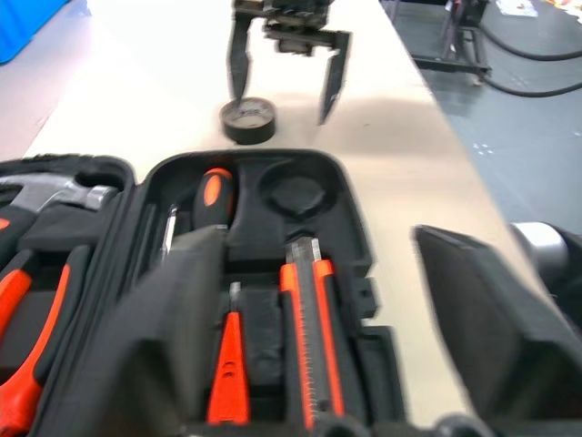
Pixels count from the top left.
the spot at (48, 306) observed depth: 19.2 centimetres.
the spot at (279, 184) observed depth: 25.8 centimetres.
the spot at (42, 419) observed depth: 15.0 centimetres.
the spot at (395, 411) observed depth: 15.2 centimetres.
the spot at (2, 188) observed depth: 24.9 centimetres.
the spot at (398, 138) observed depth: 32.1 centimetres.
